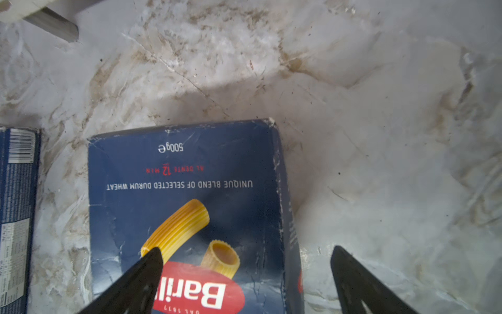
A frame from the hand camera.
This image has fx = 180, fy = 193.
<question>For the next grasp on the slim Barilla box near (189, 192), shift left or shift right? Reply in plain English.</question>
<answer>The side of the gripper that the slim Barilla box near (189, 192) is on is the left.</answer>
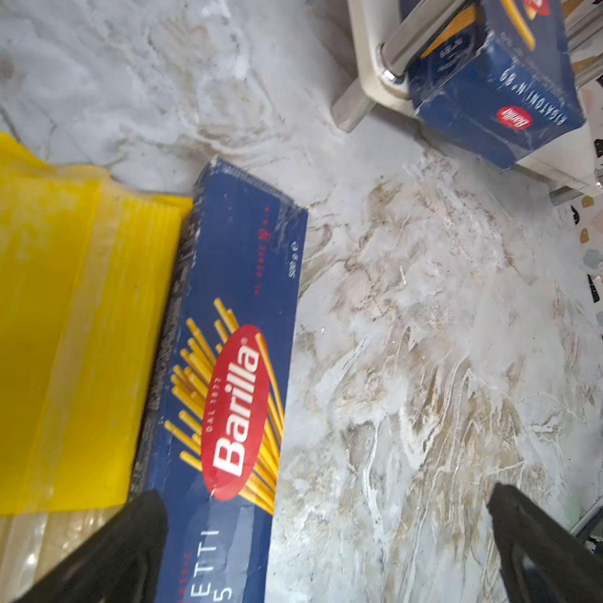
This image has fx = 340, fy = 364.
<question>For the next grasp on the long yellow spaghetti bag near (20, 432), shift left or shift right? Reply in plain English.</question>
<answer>The side of the gripper that the long yellow spaghetti bag near (20, 432) is on is the left.</answer>
